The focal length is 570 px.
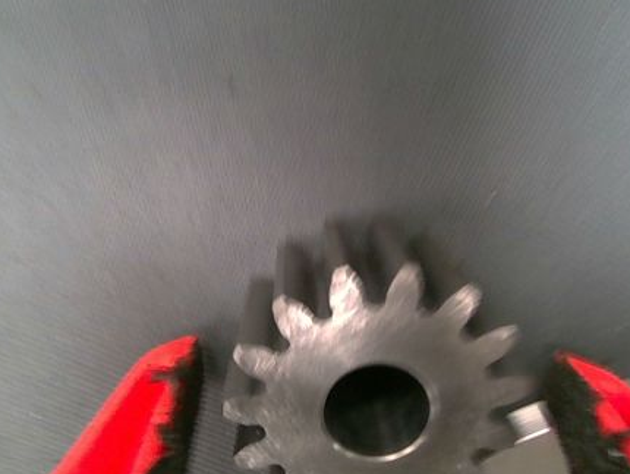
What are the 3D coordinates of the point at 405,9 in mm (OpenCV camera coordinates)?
(13, -34, 84)

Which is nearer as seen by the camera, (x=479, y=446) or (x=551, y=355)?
(x=479, y=446)

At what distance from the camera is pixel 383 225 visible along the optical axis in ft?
0.31

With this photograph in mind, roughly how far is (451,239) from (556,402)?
0.03 meters

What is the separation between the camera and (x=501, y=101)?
0.09 m

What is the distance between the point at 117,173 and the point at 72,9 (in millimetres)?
25

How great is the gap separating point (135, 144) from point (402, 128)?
0.137ft

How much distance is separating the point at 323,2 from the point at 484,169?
0.04m

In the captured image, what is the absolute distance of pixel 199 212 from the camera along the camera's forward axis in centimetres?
9.2

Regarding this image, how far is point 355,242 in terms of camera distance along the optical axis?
95mm

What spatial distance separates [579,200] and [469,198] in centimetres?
1.9

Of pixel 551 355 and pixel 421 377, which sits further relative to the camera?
pixel 551 355

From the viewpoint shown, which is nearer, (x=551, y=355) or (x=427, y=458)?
(x=427, y=458)

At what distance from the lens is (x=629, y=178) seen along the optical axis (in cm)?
9.4

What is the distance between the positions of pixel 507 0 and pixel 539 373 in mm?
65

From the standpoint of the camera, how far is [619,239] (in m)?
0.10

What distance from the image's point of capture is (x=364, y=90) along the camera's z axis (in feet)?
0.29

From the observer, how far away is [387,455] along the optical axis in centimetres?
7.9

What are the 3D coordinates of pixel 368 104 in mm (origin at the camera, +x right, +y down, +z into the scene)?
(8, -21, 88)

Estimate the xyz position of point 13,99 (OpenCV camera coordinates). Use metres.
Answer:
(-0.045, -0.021, 0.085)

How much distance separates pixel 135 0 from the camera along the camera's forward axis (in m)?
0.08
